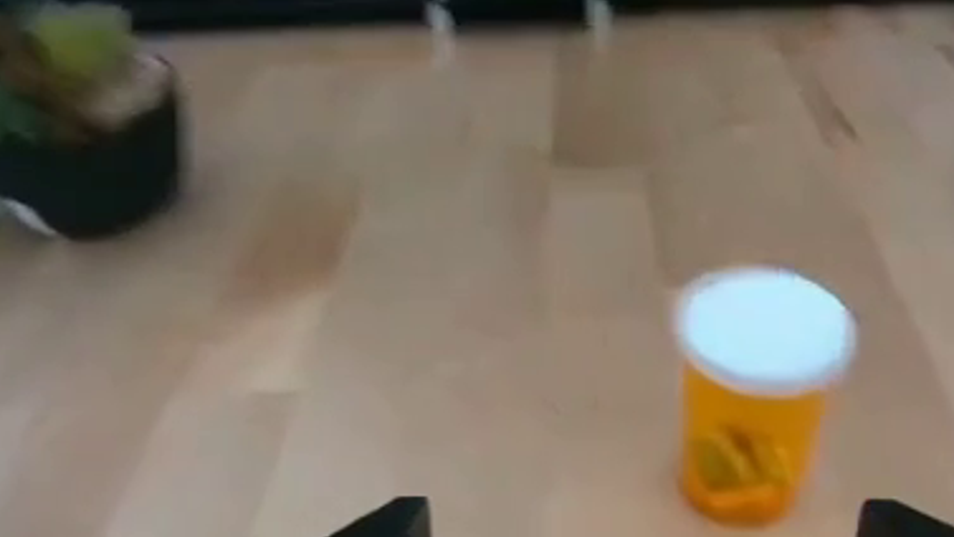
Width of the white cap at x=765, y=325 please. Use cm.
roughly 4.5 centimetres
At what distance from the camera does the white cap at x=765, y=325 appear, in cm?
roughly 21.6 centimetres
